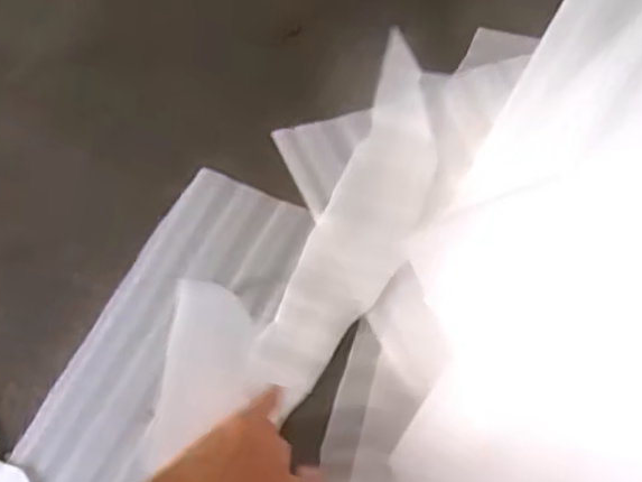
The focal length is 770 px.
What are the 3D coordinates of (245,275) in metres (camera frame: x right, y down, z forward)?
(-0.059, 0.027, 0.602)

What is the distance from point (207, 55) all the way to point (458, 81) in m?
0.225

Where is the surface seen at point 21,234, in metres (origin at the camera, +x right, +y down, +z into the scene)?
(-0.244, -0.005, 0.636)

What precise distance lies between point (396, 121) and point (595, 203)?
198 mm

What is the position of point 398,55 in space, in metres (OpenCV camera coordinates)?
(0.060, -0.144, 0.593)

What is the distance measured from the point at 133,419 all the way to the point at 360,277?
19.9cm

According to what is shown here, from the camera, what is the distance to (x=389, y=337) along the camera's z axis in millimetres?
567

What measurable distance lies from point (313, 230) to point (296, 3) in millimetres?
221

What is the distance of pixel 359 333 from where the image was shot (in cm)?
57.7

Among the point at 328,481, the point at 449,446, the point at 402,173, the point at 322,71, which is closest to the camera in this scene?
the point at 449,446

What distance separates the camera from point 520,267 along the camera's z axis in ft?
1.528

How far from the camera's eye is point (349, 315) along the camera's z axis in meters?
0.586

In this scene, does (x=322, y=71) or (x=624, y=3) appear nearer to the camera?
(x=624, y=3)

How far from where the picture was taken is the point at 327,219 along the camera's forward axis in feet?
1.995

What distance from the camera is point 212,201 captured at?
2.077ft

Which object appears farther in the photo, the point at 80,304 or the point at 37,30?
the point at 37,30

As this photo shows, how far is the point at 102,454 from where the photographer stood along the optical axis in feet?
1.850

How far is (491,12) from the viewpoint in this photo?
66.4 cm

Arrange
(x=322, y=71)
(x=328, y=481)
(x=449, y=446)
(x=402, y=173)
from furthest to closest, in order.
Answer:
(x=322, y=71) > (x=402, y=173) > (x=328, y=481) > (x=449, y=446)

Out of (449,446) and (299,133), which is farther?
(299,133)

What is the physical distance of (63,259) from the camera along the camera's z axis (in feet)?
2.041

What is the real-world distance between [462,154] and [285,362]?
0.695 ft

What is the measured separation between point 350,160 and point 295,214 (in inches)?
2.44
